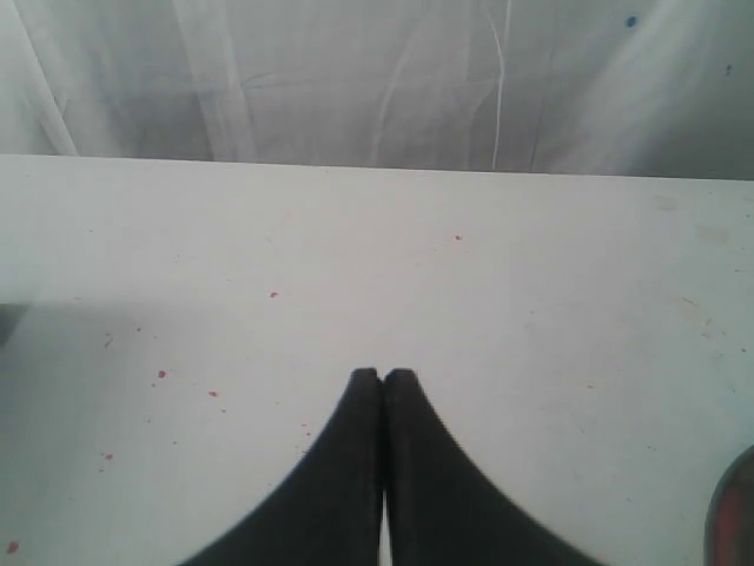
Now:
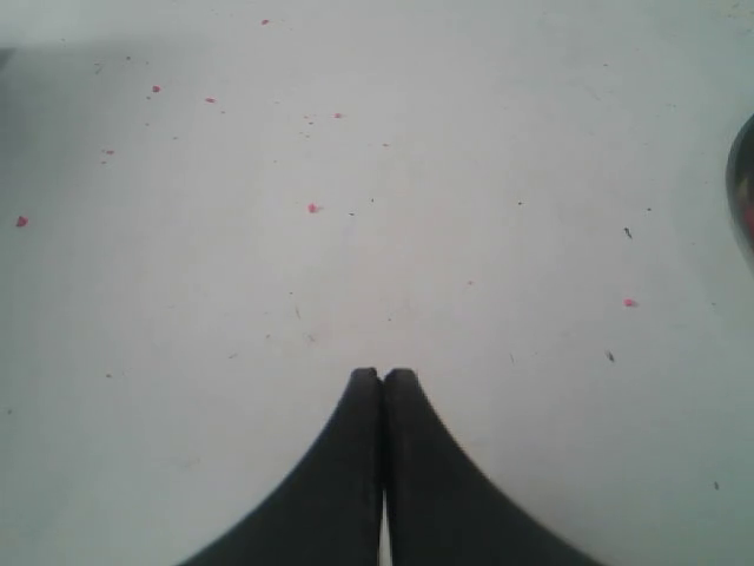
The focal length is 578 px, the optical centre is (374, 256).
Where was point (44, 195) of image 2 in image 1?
[39, 519]
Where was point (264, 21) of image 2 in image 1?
[273, 294]
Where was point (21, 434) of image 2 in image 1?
out of view
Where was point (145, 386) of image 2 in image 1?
out of view
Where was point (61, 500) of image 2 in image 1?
out of view
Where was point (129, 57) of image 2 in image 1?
[138, 328]
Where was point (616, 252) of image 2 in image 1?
out of view
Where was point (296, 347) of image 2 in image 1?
out of view
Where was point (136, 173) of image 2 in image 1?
[132, 495]
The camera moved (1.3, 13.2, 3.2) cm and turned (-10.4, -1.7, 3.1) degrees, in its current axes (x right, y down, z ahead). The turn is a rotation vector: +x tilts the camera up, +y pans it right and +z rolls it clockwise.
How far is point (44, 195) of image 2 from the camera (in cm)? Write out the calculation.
In image 1: (39, 519)
Lens distortion: small
Without the rotation = (39, 519) rotated by (10.4, 1.7, -3.1) degrees = (93, 413)
Parallax in y = 413 - 195 = 218 px
Pixels from centre = 413 - 256 = 157 px
Depth = (focal length * move down - pixels from centre * move ahead) / parallax = (578 * 13.2 - 157 * 3.2) / 218 = (7629.6 - 502.4) / 218 = 7127.2 / 218 = 32.7 cm
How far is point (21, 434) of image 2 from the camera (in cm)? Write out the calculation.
In image 1: out of view, so can't triangulate
Estimated depth ≈ 23.2 cm
